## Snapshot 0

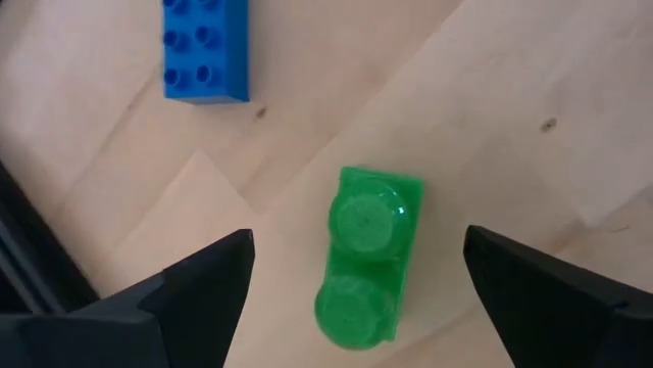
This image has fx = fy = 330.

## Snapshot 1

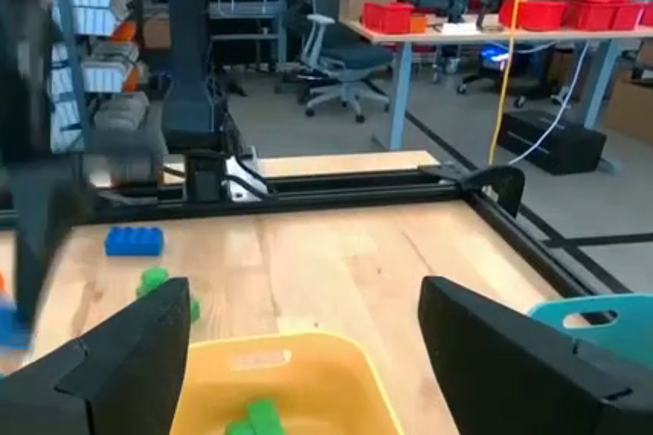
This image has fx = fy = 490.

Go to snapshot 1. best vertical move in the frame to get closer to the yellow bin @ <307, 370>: down
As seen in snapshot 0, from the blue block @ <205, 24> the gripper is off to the right.
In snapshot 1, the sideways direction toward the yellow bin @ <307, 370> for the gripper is right.
